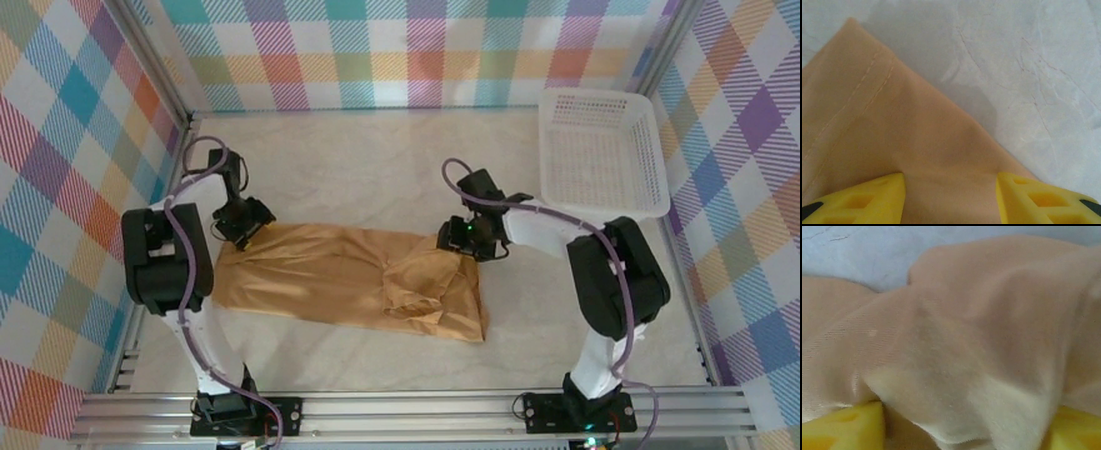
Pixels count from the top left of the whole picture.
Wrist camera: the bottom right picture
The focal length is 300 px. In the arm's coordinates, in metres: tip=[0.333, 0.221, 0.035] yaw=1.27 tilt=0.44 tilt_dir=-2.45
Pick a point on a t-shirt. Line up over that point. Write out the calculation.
T-shirt: at (1014, 312)
Where the gripper would land: (955, 416)
Gap right in the picture ≈ 0.017 m
Gap up in the picture ≈ 0.035 m
Picture right, in the arm's axes = (cos(yaw), sin(yaw)) = (cos(1.27), sin(1.27)) = (0.296, 0.955)
Picture up, in the arm's axes = (-sin(yaw), cos(yaw)) = (-0.955, 0.296)
Move = gap right · picture right + gap up · picture up = 0.017 · (0.296, 0.955) + 0.035 · (-0.955, 0.296) = (-0.028, 0.027) m
New position = tip + move = (0.333, 0.221) + (-0.028, 0.027) = (0.305, 0.248) m
Distance to move = √((-0.028)² + 0.027²) = 0.039 m
Lined up to begin with (within 0.02 m)? 0.039 ≥ 0.02, so no
